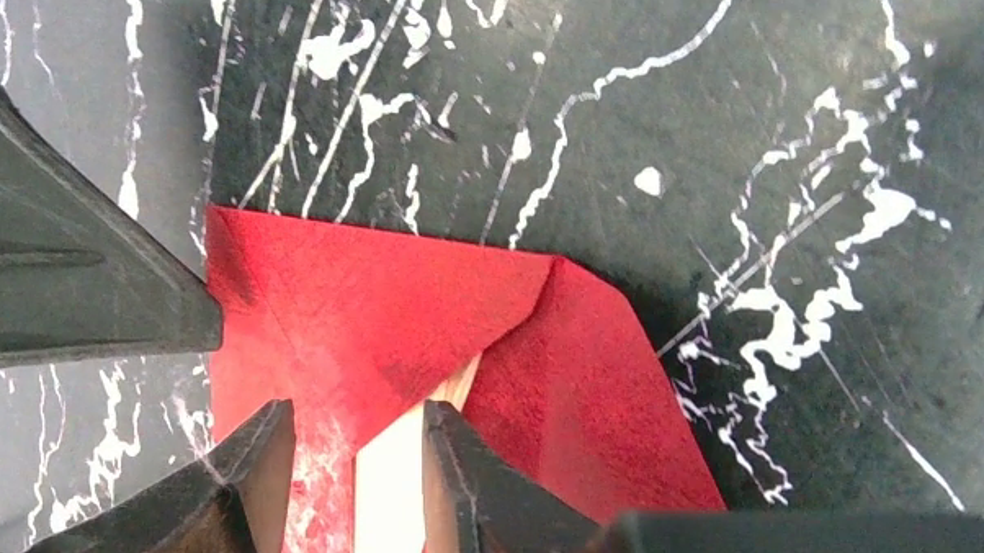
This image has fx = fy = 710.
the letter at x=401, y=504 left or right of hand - Right.
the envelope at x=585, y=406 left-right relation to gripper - Right.
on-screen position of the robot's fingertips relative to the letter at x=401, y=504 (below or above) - Above.
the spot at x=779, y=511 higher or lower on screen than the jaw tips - Lower.
